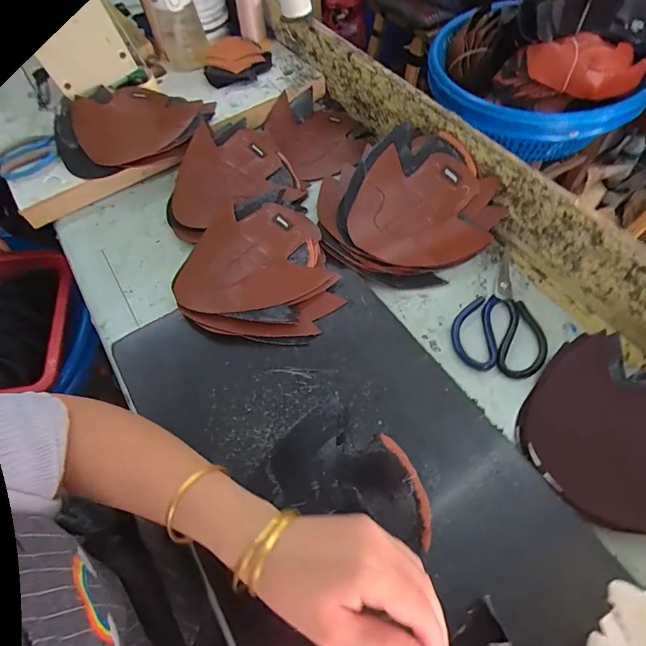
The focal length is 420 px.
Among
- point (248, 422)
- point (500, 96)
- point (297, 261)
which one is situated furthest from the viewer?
point (500, 96)

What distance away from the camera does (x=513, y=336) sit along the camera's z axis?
494 millimetres

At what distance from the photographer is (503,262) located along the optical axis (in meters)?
0.554

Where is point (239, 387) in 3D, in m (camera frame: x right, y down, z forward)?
(-0.090, 0.070, 0.450)

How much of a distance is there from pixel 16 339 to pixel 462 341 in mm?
666

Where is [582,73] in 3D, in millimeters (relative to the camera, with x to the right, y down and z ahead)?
(545, -524, 875)

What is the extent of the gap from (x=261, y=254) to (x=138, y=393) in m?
0.214

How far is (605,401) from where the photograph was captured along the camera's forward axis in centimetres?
43.4

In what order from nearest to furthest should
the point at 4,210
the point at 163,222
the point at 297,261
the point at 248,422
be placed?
1. the point at 248,422
2. the point at 297,261
3. the point at 163,222
4. the point at 4,210

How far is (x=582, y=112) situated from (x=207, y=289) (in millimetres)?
937

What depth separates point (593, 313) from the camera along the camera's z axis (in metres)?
0.512

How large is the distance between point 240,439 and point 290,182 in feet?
1.311

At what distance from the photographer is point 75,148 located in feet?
2.088

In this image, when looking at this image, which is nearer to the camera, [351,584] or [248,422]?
[351,584]

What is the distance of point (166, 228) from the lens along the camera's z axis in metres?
0.614

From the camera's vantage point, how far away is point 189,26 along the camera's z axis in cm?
72.6

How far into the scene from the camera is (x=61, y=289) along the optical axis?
70.1 centimetres

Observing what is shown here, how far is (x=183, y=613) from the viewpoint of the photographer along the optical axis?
0.369m

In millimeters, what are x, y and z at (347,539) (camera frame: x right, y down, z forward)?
(14, 126, 242)

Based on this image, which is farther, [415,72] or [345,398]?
[415,72]

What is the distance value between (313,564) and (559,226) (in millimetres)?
449

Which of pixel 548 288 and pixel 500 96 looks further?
pixel 500 96

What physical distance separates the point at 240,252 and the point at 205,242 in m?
0.075
